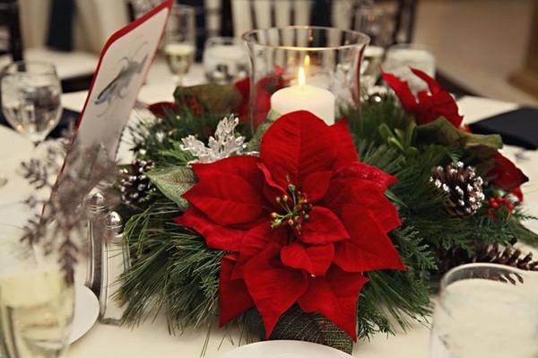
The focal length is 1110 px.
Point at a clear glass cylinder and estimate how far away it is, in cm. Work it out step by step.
Location: (309, 59)
Edges: (251, 74), (360, 65)
Span in the image = sqrt((360 - 251)^2 + (74 - 65)^2) = 109 px
Physical span: about 13.7 cm
Distance from the camera = focal length * physical span / span in the image = 1110 * 13.7 / 109 = 139.5 cm
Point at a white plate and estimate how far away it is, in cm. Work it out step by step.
Location: (83, 311)
Edges: (78, 338), (87, 287)
Span in the image = sqrt((87 - 78)^2 + (338 - 287)^2) = 52 px
Physical span: about 5.5 cm
Distance from the camera = focal length * physical span / span in the image = 1110 * 5.5 / 52 = 117.4 cm
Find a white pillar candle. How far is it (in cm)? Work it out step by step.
Location: (305, 100)
Edges: (273, 94), (334, 105)
Span in the image = sqrt((334 - 273)^2 + (105 - 94)^2) = 62 px
Physical span: about 7.5 cm
Distance from the camera = focal length * physical span / span in the image = 1110 * 7.5 / 62 = 134.3 cm
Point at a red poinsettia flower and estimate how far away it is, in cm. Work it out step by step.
Location: (296, 222)
Edges: (273, 124), (350, 336)
Span in the image = sqrt((350 - 273)^2 + (336 - 124)^2) = 226 px
Physical span: about 23.8 cm
Distance from the camera = focal length * physical span / span in the image = 1110 * 23.8 / 226 = 116.9 cm
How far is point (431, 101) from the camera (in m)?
1.395
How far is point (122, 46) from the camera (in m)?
1.236
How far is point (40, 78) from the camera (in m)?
1.655
